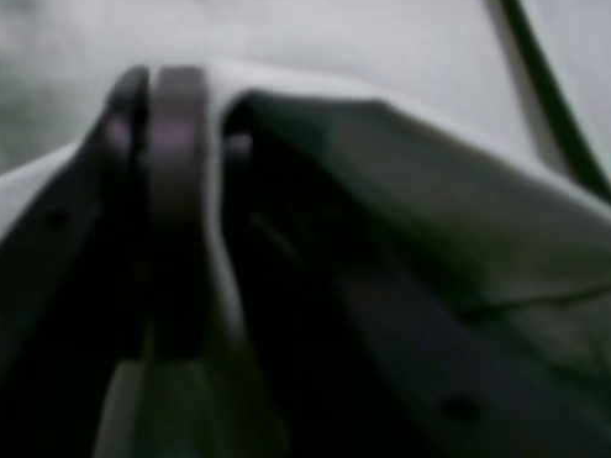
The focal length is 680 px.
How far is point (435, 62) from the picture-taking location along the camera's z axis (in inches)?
5.93

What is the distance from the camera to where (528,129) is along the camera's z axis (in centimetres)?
15.3

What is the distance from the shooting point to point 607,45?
0.156m

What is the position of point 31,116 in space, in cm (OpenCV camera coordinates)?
(-6.1, -2.5, 14.1)

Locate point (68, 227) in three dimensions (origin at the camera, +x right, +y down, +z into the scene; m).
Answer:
(-0.028, 0.000, 0.077)

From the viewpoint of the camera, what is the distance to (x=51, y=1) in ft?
0.481

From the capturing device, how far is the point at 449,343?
0.069m

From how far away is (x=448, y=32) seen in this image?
0.153 metres

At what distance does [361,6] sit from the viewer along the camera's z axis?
6.01 inches

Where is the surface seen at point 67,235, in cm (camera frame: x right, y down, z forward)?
(-2.8, 0.1, 7.6)

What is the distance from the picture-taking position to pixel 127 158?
0.091 metres

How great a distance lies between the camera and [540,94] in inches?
6.07
